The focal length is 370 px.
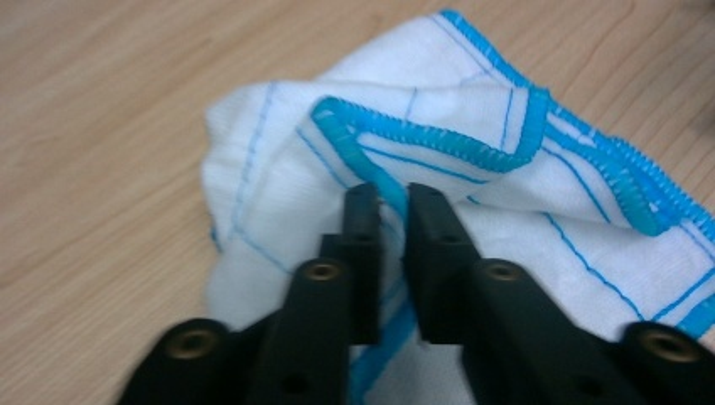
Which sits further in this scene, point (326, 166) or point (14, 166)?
point (14, 166)

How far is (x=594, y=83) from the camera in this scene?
16.4 cm

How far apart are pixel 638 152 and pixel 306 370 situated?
0.147 m

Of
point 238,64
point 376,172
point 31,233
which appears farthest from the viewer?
point 238,64

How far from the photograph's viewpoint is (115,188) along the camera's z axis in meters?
0.162

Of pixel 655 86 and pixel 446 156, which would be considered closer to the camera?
pixel 446 156

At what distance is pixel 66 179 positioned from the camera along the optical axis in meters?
0.167

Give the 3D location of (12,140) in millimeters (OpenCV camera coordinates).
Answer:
(-172, -31, 182)

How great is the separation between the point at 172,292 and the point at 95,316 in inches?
1.17

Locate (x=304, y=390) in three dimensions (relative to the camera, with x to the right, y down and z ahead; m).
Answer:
(-0.007, 0.024, 0.047)

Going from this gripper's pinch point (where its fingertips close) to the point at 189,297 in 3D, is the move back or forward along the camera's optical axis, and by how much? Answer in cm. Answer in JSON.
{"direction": "forward", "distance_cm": 2.2}

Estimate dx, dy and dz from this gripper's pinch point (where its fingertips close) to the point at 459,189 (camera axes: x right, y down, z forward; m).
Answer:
(0.022, -0.012, 0.000)

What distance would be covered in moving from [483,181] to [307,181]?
2.07 inches

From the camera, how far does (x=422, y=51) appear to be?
6.12 inches

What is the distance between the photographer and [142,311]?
13.4cm

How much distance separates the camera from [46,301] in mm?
140

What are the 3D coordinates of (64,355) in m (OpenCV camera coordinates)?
(-0.105, 0.054, 0.130)

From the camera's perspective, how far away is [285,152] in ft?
0.361

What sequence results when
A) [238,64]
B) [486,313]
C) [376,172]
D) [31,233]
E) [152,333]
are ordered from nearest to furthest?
[486,313] → [376,172] → [152,333] → [31,233] → [238,64]

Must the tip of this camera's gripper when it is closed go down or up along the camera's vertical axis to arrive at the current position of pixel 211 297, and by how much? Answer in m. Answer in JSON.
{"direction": "down", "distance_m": 0.023}

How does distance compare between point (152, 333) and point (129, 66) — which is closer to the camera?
point (152, 333)

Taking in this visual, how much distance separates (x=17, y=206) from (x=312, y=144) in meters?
0.151

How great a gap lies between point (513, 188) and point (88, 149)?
0.189 m

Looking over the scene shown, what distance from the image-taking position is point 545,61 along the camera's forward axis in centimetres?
17.3

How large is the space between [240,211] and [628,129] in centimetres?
15.8

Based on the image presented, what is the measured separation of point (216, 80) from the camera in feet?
0.618

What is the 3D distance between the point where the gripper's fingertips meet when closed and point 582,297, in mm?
69
